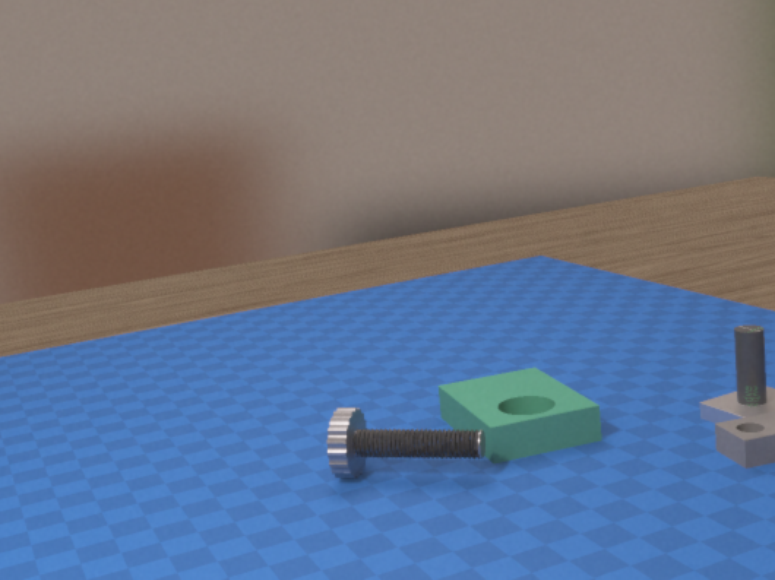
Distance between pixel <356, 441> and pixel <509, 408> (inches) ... 5 inches
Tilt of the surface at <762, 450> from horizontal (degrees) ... 90°
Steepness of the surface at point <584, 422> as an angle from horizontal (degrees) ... 90°
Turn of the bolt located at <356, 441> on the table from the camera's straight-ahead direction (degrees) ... 72°
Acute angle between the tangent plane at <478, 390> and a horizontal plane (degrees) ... 0°
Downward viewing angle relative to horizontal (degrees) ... 12°
